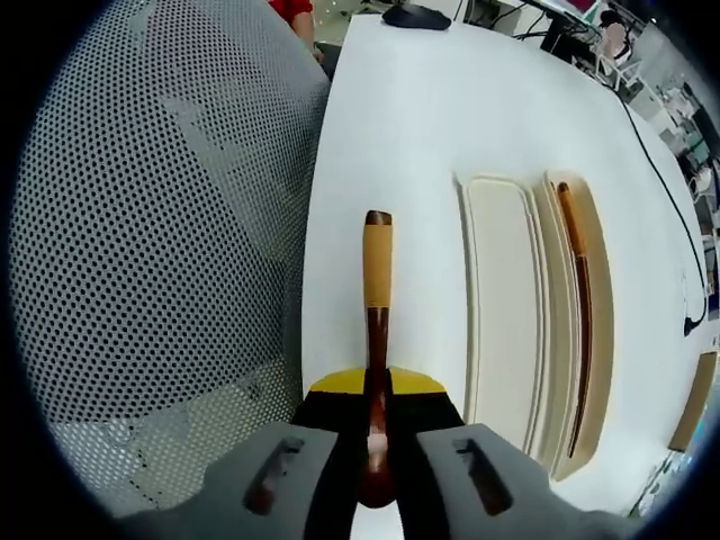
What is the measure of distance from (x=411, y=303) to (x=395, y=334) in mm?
20

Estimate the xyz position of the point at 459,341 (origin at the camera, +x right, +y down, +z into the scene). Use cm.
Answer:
(5.1, 4.5, 12.6)

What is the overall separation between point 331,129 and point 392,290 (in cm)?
13.0

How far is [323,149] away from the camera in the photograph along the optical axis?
158 millimetres

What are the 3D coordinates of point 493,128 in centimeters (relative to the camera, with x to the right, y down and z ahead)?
(10.4, -11.6, 16.1)

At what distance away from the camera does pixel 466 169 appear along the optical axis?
151 millimetres

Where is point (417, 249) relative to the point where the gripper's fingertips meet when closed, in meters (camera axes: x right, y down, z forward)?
(0.016, -0.064, 0.011)

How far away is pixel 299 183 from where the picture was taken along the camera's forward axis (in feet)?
0.55

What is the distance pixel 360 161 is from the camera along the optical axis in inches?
6.06

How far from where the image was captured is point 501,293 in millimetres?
131

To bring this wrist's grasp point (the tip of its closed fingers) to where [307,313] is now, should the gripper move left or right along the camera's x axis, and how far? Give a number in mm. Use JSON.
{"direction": "left", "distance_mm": 48}

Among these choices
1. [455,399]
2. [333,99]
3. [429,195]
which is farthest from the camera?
[333,99]

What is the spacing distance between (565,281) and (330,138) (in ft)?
0.65

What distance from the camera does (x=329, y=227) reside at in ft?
0.47

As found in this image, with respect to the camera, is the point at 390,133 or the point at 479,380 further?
the point at 390,133

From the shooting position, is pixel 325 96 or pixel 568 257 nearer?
pixel 568 257

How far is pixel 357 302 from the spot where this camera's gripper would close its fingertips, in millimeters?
39

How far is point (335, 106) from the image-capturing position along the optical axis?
16.9cm

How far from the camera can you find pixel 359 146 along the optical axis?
0.516ft

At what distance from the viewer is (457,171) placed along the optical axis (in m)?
0.15

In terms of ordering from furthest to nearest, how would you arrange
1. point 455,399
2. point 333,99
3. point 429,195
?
point 333,99
point 429,195
point 455,399

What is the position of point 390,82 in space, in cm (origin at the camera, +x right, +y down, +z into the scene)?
(1.8, -17.0, 17.6)

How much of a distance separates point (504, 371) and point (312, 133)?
22.7 cm

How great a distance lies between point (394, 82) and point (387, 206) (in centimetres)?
13.8

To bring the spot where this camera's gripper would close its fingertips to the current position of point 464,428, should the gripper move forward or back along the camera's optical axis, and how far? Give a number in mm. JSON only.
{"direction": "back", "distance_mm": 69}

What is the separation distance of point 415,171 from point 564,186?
0.407ft
